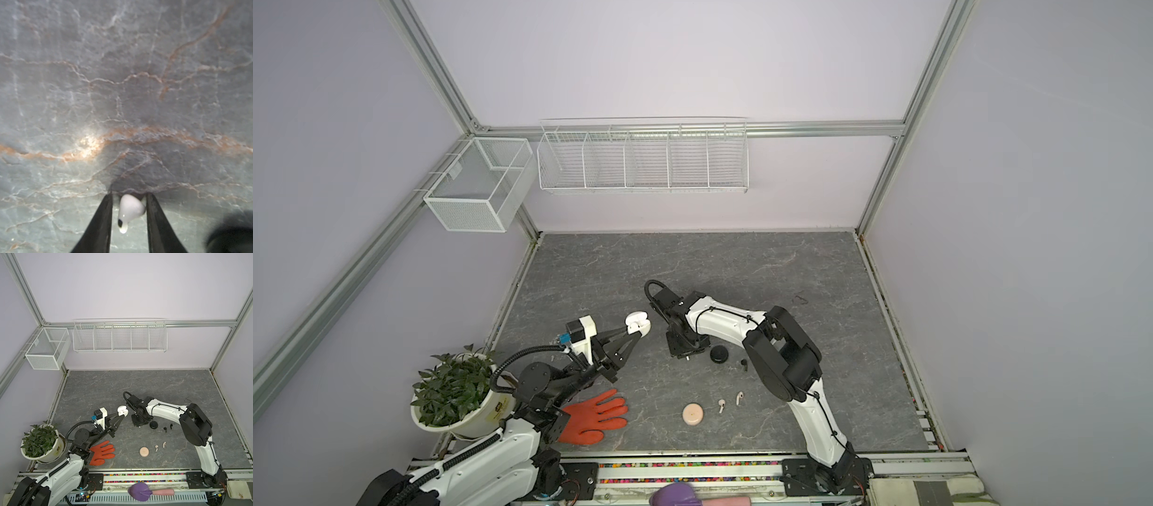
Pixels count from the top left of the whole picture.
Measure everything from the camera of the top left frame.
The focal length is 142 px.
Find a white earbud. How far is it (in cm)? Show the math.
Pixel: (130, 208)
Endpoints: (117, 220), (138, 199)
Apparent span = sqrt((138 - 117)**2 + (220 - 199)**2) = 30 px
Actual span ~ 1.9 cm
Depth = focal length * actual span / apparent span = 142 * 1.9 / 30 = 9.0 cm
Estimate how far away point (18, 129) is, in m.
0.09
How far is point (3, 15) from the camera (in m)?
0.07
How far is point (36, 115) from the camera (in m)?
0.08
